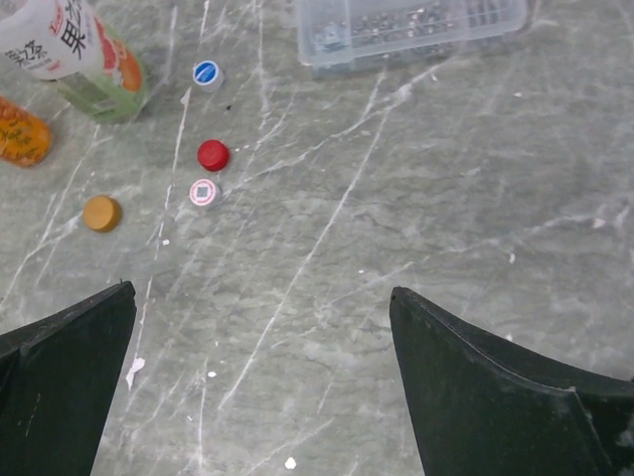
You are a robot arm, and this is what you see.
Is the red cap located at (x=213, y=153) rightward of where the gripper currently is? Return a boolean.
false
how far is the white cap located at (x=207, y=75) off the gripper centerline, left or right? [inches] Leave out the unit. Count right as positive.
-2.8
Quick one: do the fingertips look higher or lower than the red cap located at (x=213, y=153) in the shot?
lower
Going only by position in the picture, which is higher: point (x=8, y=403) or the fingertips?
the fingertips
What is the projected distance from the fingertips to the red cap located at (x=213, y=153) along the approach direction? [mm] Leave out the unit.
278
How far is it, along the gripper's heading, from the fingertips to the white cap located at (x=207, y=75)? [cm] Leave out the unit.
35.6
